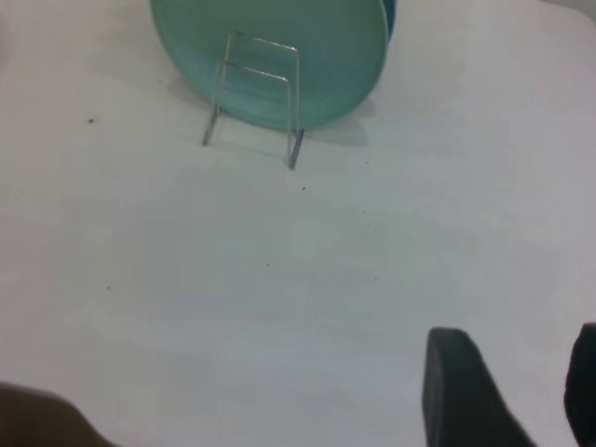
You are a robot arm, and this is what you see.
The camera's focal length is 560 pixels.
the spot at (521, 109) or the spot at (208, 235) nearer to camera spot at (208, 235)
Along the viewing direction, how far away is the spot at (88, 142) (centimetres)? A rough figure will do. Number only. 51
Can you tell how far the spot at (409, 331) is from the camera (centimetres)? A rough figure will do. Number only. 45
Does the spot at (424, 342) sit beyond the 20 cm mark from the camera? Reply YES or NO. YES
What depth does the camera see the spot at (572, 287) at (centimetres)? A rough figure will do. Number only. 49
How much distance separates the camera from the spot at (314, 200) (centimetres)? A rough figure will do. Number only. 51
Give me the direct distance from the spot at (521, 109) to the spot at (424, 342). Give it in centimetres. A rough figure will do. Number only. 29
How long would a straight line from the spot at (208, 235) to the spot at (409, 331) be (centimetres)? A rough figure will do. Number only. 18
